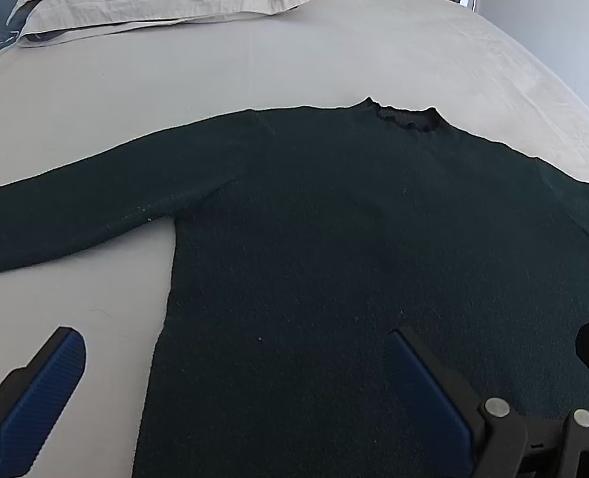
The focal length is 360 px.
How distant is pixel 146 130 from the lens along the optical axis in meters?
0.368

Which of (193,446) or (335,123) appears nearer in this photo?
(193,446)

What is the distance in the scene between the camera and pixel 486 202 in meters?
0.349

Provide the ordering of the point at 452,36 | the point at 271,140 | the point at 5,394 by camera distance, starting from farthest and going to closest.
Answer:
the point at 452,36, the point at 271,140, the point at 5,394

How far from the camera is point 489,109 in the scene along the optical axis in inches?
20.42

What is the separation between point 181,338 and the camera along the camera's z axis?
8.64 inches

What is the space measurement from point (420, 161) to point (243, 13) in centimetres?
51.4

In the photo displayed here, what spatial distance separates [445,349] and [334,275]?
0.102 metres

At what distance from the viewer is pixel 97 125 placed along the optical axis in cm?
37.0

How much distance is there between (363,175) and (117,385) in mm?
280

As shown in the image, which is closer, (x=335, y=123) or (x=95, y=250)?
(x=95, y=250)

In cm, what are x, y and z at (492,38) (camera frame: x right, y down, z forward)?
(63.3, -58.1, 85.4)

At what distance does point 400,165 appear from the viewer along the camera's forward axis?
0.372m

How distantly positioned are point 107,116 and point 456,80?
0.582 meters

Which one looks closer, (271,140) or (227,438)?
(227,438)

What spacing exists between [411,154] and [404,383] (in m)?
0.338

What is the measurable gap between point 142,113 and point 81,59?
0.273 m

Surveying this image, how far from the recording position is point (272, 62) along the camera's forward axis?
0.517 meters

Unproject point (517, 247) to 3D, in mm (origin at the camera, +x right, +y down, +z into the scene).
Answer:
(224, 11, 310)

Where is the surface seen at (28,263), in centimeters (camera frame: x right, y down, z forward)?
(-21.4, 2.3, 23.7)

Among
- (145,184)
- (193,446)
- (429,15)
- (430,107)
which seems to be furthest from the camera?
(429,15)

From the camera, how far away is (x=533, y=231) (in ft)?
1.073

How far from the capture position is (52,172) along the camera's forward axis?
304 millimetres
